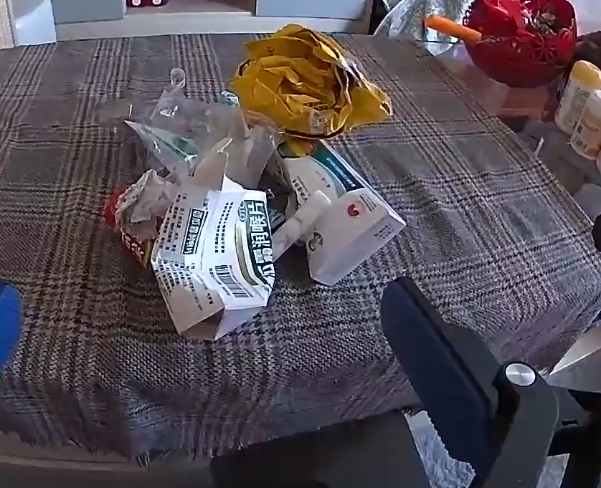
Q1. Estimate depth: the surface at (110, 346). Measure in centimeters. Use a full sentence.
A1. In this image, the depth of the surface at (110, 346) is roughly 26.0 cm.

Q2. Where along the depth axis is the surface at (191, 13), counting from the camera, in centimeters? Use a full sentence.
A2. Measured from the camera, the surface at (191, 13) is 146.4 cm away.

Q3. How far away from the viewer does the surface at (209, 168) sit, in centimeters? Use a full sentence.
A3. Seen from the camera, the surface at (209, 168) lies at a depth of 23.9 cm.

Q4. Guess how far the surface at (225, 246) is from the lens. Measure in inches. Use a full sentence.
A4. Along the camera's viewing axis, the surface at (225, 246) is 10.7 in out.

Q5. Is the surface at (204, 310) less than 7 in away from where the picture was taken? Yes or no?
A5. No.

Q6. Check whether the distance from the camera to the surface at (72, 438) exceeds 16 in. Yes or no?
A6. No.

